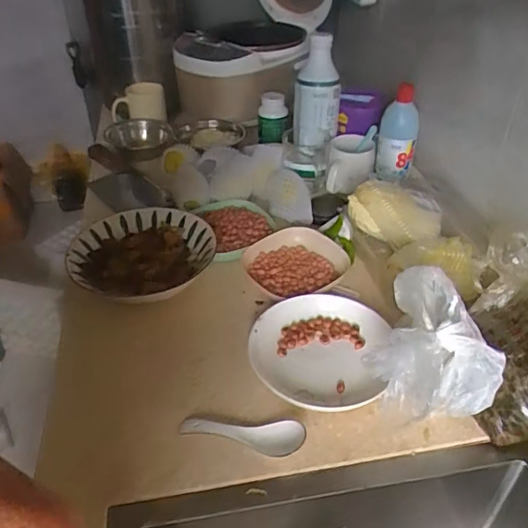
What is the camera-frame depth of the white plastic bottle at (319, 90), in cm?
90.4
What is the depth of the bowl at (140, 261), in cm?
73.7
